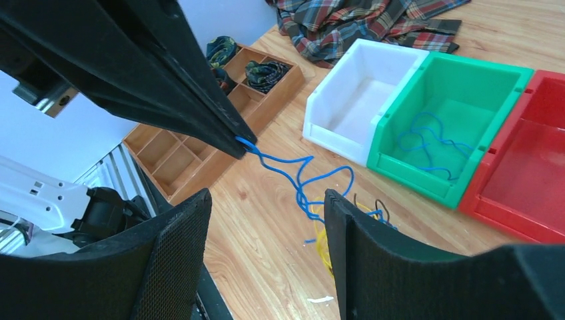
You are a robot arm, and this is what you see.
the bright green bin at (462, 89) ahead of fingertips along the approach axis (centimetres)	25.4
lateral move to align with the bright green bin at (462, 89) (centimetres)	right by 26.3
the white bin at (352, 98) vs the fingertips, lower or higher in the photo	higher
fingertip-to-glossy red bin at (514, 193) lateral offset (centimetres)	right by 28.6
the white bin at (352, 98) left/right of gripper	right
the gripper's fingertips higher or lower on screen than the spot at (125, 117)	lower
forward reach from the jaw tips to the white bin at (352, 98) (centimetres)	33.0
